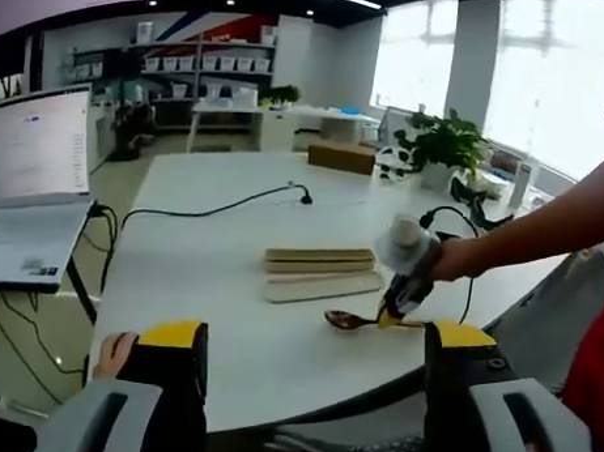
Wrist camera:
Farther one, the spot at (413, 298) or the spot at (468, 256)?
A) the spot at (413, 298) B) the spot at (468, 256)

A)

Farther one, the spot at (221, 24) or the spot at (360, 156)?
A) the spot at (360, 156) B) the spot at (221, 24)

B)

Farther one, the spot at (375, 379) or the spot at (170, 45)?
A) the spot at (170, 45) B) the spot at (375, 379)

A)

How far does the camera sit from the spot at (551, 274)?
A) 0.595 meters B) 0.397 meters

A)

Please give distance of the spot at (360, 156) from the spot at (221, 24).
A) 13.827 meters B) 8.711 meters C) 5.488 meters D) 21.947 meters

C)

Straight-line distance, the spot at (170, 45) to the spot at (551, 274)?
A) 6.328 meters B) 3.363 meters

A)

